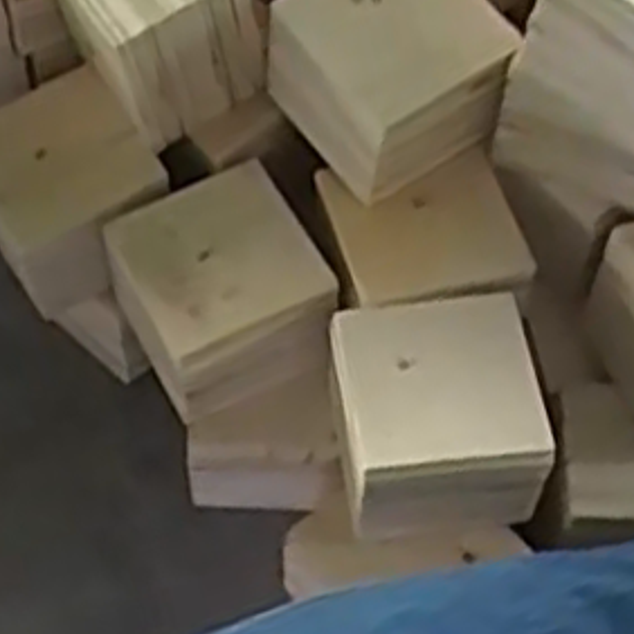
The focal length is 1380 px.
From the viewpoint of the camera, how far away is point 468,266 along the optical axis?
0.741 metres

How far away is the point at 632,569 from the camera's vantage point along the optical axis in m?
0.627

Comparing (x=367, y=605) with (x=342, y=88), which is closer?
(x=367, y=605)

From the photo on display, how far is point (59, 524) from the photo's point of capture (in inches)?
32.22

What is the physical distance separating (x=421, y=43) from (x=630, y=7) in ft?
0.451

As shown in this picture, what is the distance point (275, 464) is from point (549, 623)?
9.87 inches

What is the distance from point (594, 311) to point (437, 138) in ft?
0.433

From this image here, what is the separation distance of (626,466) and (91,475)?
12.19 inches

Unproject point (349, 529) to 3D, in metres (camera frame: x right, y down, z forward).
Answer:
(0.017, 0.113, 0.743)

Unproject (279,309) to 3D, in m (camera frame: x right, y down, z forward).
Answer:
(-0.020, -0.004, 0.734)

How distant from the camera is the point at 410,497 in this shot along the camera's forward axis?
0.714 metres

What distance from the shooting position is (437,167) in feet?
2.580

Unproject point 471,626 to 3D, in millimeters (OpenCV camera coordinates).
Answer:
(60, 121, 549)

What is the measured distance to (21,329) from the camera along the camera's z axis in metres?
0.941

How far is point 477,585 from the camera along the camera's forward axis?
0.587m

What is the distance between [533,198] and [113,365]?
27.5 cm

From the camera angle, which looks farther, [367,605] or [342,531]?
[342,531]

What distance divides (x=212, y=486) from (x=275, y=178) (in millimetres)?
186

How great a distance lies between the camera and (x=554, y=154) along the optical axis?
0.769m

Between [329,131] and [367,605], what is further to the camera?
[329,131]

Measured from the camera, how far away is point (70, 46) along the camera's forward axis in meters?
0.861
